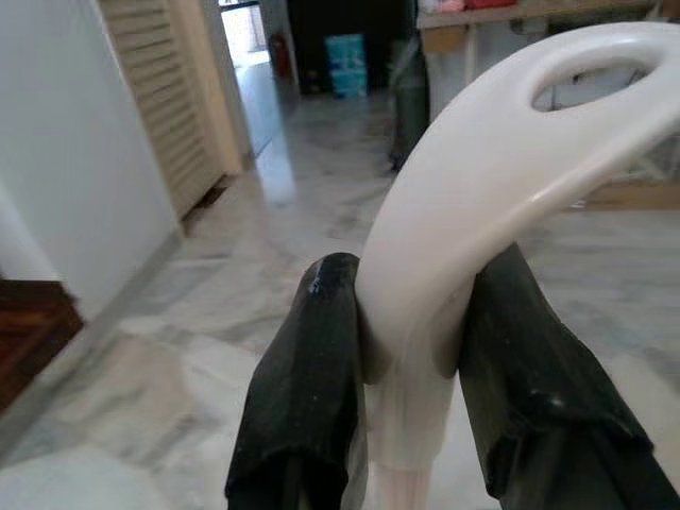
So how far away from us is the spot at (460, 292) in this picture (m)?

0.066 metres.

What depth would a depth sensor at the camera report for the spot at (396, 313) (m)?

0.068 metres.

What's the range from the camera to the spot at (391, 343) (m)?

0.073 metres.

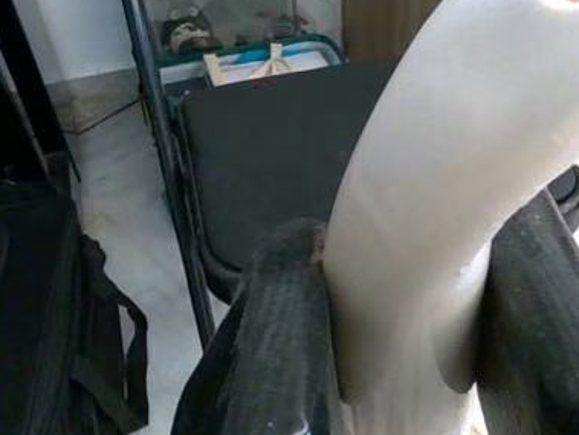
So how far away from us is the spot at (327, 84) in this picture (m)?

0.825 metres.

What depth would a depth sensor at the camera report for the spot at (359, 376) (m)?

0.079 metres.

What's the range from the camera to the spot at (416, 357) (m)?

0.072 metres.

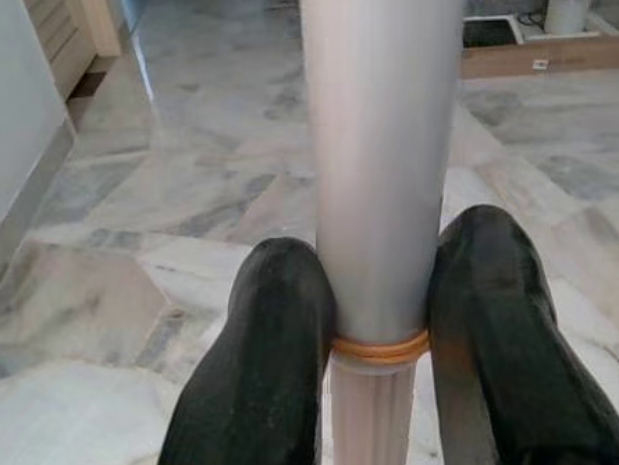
So how far away from us is the spot at (14, 397) in this picture (m)?

1.059 metres.

What depth would a depth sensor at the camera report for the spot at (327, 199) (m)?

0.087 metres.

What's the range from the camera to the spot at (99, 266) (m)?

1.332 metres.

